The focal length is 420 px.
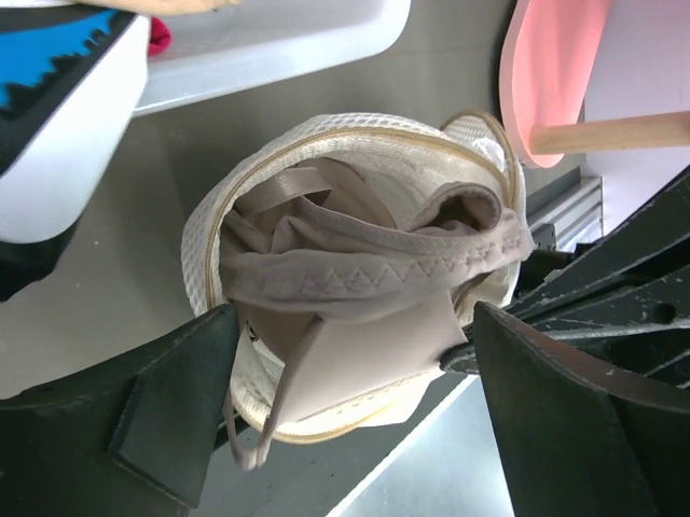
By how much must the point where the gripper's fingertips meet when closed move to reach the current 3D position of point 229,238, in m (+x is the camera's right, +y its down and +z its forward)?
(-0.046, -0.027, 0.008)

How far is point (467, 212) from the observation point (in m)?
0.155

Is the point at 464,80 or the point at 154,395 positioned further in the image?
the point at 464,80

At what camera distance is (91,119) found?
10.3 centimetres

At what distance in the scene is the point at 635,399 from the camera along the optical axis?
67mm

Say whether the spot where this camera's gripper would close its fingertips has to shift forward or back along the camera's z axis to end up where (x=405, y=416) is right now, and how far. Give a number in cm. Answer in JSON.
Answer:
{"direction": "forward", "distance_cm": 8.1}

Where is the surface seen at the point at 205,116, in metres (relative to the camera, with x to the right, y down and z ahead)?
(-0.085, -0.083, 0.245)

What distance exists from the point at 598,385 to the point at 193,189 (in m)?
0.226

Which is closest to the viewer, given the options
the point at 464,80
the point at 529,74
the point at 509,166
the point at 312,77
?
the point at 509,166

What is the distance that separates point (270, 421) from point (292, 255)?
0.058 meters

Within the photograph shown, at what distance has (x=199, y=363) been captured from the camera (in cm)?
11.3

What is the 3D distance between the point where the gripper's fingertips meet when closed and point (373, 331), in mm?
10

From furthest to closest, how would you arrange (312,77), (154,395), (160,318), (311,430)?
(312,77) > (160,318) > (311,430) > (154,395)

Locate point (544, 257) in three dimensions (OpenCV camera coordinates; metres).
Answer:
(0.224, -0.001, 0.482)

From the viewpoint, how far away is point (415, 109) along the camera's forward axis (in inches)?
14.56

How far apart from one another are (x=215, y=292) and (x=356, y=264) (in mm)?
50

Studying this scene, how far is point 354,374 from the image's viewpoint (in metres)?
0.157

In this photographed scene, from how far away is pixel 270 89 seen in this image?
0.891 feet

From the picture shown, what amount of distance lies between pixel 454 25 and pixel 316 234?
342mm

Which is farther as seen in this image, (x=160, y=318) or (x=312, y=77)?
(x=312, y=77)

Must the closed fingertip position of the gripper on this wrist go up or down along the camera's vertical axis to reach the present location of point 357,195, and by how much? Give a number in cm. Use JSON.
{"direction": "up", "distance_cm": 4.7}

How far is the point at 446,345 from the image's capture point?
171 millimetres

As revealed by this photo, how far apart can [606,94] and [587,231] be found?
0.711ft

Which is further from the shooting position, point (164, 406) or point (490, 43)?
point (490, 43)

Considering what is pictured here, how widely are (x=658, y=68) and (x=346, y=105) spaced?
0.554 meters

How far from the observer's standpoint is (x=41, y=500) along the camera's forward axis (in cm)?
6.2

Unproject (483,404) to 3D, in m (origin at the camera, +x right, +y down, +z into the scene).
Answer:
(0.161, 0.176, 0.506)
